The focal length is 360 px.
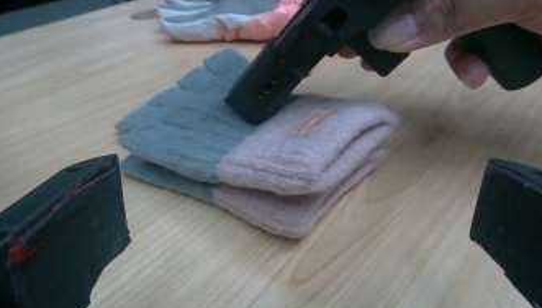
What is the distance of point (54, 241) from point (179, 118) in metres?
0.15

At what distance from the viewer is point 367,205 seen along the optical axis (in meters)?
0.18

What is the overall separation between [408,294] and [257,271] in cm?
6.0

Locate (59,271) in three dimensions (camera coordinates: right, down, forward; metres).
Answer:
(-0.039, 0.022, 0.064)

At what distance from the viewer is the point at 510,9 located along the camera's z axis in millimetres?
148

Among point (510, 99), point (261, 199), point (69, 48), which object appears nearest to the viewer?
point (261, 199)

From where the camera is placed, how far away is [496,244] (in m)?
0.08

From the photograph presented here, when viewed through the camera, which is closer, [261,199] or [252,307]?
[252,307]

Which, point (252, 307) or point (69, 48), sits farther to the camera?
point (69, 48)

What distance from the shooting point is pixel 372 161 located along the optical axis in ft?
0.63

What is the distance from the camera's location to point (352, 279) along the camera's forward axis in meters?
0.14

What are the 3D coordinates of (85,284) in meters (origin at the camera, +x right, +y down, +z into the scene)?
(-0.039, 0.027, 0.073)

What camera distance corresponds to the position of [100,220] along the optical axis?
3.08 inches

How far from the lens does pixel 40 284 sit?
0.06 metres

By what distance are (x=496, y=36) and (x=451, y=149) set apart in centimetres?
6.5

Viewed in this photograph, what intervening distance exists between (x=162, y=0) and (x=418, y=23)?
45.4 centimetres

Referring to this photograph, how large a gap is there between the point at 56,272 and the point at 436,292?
131 millimetres

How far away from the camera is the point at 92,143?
0.756 ft

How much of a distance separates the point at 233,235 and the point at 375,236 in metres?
0.07

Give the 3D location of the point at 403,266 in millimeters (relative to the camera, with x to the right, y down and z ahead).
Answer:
(55, 47, 148)

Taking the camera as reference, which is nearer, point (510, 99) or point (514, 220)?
point (514, 220)

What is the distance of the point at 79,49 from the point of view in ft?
1.23

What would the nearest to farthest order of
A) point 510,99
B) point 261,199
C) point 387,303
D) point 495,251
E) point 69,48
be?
point 495,251 < point 387,303 < point 261,199 < point 510,99 < point 69,48
